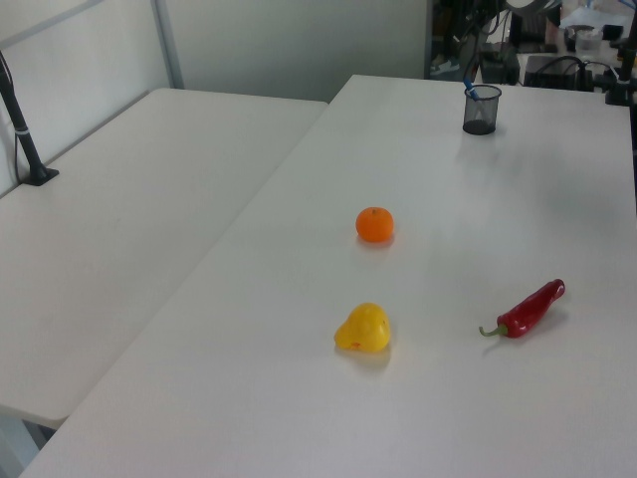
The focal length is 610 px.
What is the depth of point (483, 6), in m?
1.244
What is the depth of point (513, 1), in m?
1.070
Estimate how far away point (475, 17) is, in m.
1.268
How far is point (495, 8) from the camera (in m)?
1.238
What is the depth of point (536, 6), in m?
1.053
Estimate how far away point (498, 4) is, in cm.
122.8
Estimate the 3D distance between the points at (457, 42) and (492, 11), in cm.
10.6
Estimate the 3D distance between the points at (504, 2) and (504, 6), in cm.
1.4
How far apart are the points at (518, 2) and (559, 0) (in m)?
0.079
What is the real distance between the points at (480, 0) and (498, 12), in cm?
4.5
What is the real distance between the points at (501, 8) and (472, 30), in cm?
7.8
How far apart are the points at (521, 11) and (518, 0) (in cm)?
2.3
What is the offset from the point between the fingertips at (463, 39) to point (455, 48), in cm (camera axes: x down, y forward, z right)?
2.7, -2.1, -2.3
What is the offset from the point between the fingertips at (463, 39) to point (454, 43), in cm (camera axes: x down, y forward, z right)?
2.1, -3.6, -2.8
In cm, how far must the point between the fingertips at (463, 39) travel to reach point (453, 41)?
5.1
